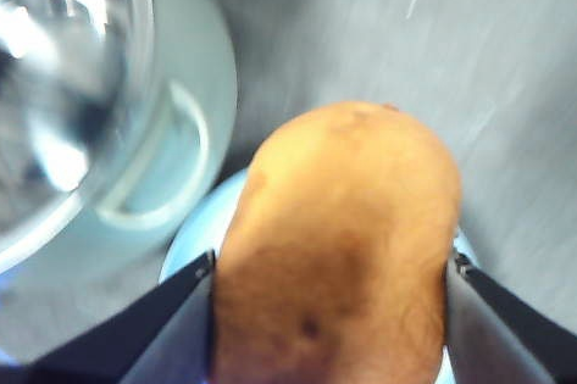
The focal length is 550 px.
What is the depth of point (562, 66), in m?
0.353
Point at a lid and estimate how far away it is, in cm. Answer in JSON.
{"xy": [43, 81], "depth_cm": 37.7}
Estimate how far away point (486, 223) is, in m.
0.348
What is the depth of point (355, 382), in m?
0.109
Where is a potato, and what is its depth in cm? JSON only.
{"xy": [329, 293], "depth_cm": 11.2}
